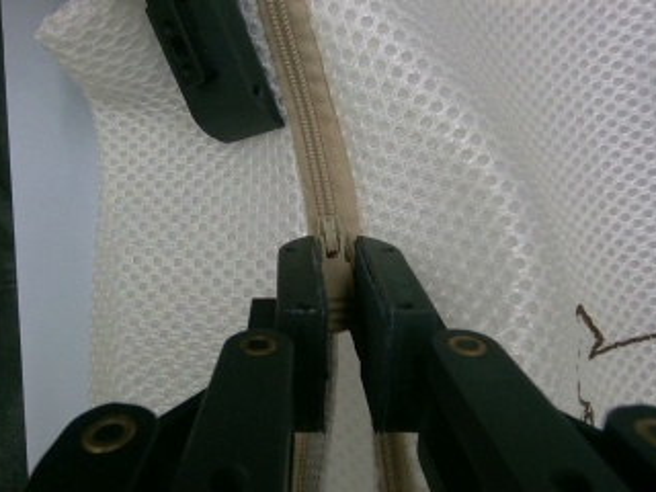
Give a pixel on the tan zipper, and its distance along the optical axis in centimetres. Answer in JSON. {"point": [314, 132], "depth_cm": 10}
